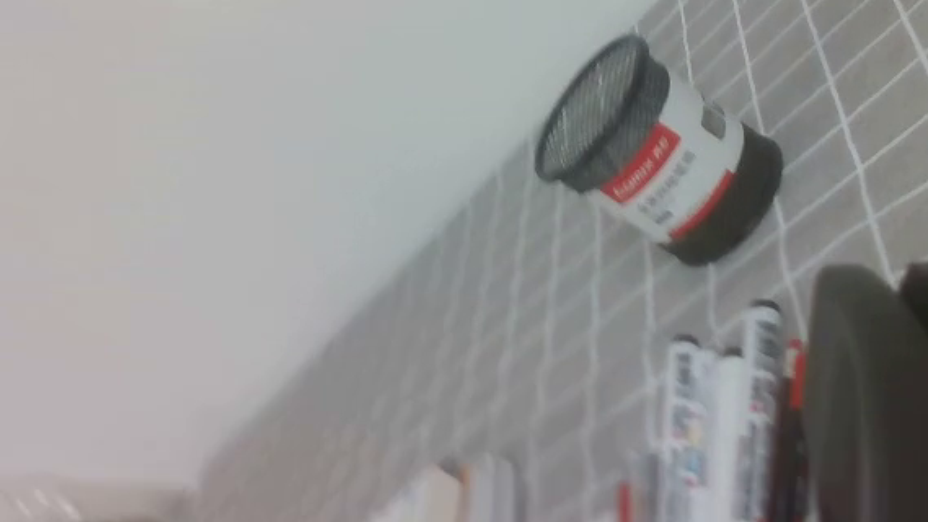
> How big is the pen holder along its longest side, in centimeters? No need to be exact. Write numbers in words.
thirteen centimetres
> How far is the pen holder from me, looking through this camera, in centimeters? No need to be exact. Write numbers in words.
forty-eight centimetres
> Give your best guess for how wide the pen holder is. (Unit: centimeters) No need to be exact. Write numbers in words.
seven centimetres
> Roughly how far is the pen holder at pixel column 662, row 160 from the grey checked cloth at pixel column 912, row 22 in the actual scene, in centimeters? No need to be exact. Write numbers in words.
fourteen centimetres
